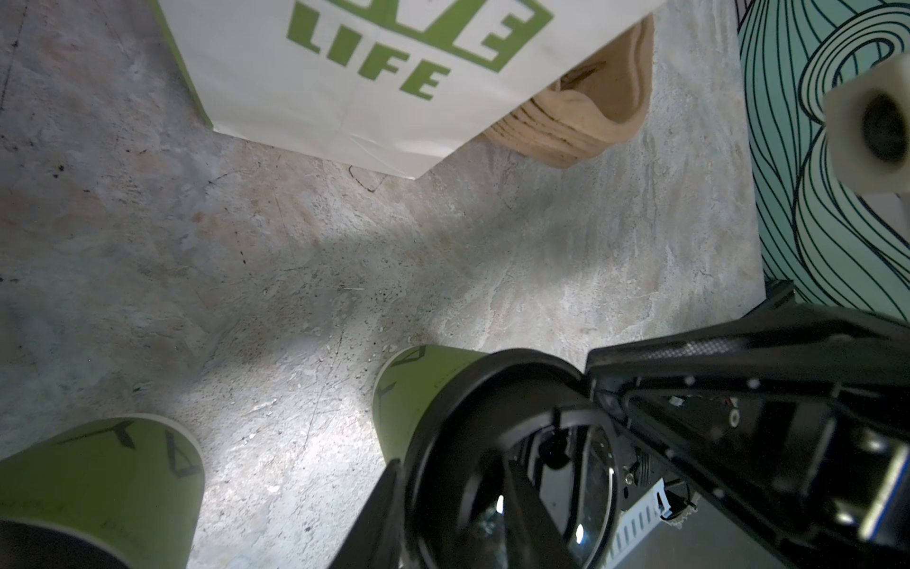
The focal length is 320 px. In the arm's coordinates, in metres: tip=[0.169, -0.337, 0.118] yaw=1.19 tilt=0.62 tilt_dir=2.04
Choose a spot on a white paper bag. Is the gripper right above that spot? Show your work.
White paper bag: pixel (368, 84)
Spot straight below the gripper: (445, 477)
Error right in the image ≈ -0.018 m
Error up in the image ≈ 0.115 m
Image right, in the arm's axes = (cos(yaw), sin(yaw)) = (cos(1.19), sin(1.19)) = (0.372, 0.928)
Image up, in the arm's axes = (-sin(yaw), cos(yaw)) = (-0.928, 0.372)
Move = error right · image right + error up · image up = -0.018 · (0.372, 0.928) + 0.115 · (-0.928, 0.372) = (-0.113, 0.026) m
Goal = tip + move = (0.169, -0.337) + (-0.113, 0.026) = (0.056, -0.311) m
Distance to move = √((-0.113)² + 0.026²) = 0.116 m
Lined up (within 0.02 m)? 0.116 ≥ 0.02, so no
